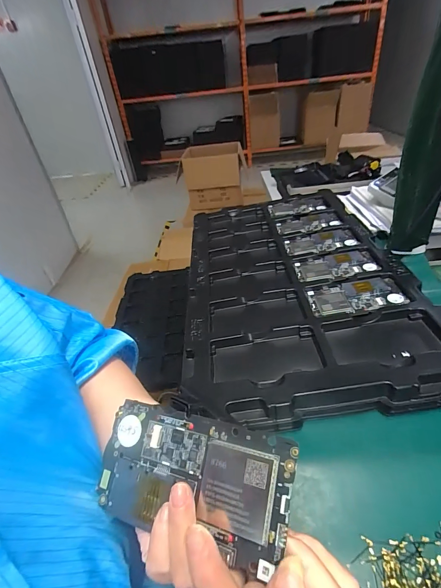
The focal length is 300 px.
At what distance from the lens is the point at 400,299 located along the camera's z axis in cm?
39.7

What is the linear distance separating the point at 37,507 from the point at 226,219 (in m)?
0.638

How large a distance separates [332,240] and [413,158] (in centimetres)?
16.5

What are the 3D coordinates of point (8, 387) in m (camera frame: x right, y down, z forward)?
(-0.130, 0.059, 0.192)

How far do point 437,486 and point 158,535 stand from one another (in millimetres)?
240

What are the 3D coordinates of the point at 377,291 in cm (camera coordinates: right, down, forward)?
(22.4, -0.3, 41.7)

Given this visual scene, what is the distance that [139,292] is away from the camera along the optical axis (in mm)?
1070

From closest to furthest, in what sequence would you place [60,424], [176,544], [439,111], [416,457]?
[176,544]
[60,424]
[416,457]
[439,111]

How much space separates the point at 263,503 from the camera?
14.8 cm

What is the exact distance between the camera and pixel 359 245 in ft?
1.663

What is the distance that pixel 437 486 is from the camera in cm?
24.0

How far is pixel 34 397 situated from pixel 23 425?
0.018m

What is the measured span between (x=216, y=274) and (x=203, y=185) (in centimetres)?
153.7

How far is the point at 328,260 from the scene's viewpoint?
0.499m

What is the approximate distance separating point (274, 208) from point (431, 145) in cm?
31.0

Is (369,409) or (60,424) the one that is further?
(369,409)

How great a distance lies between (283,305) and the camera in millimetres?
453

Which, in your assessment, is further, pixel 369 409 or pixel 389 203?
pixel 389 203

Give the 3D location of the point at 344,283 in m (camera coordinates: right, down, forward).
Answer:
(0.186, -0.014, 0.442)

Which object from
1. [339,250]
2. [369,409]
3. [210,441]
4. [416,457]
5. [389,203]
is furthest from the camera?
[389,203]

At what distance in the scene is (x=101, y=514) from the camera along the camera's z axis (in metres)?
0.188

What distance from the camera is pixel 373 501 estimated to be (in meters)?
0.238

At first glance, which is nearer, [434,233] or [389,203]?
[434,233]
